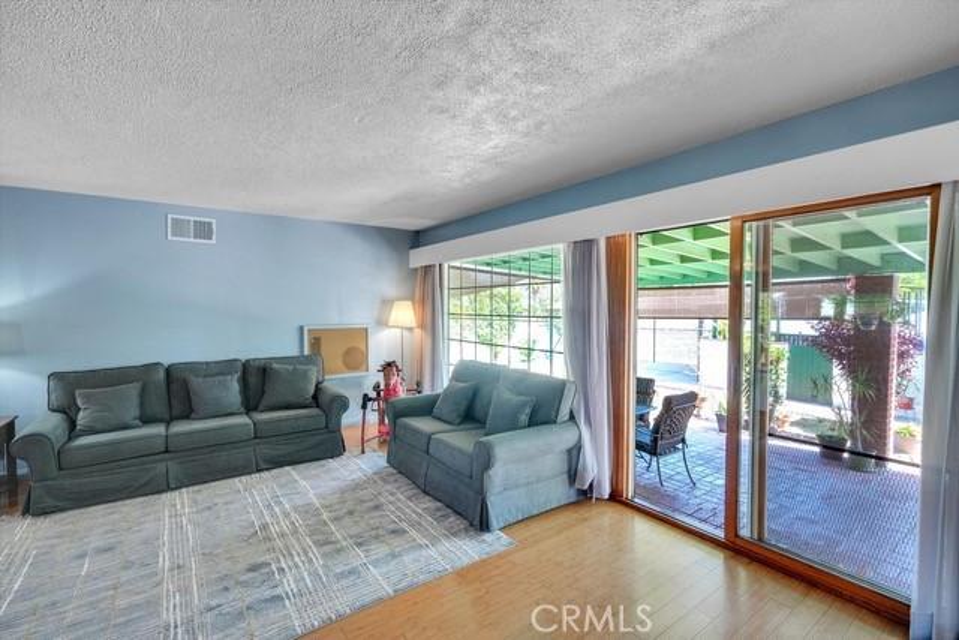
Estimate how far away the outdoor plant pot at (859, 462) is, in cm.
227.5
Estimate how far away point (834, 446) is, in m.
2.38
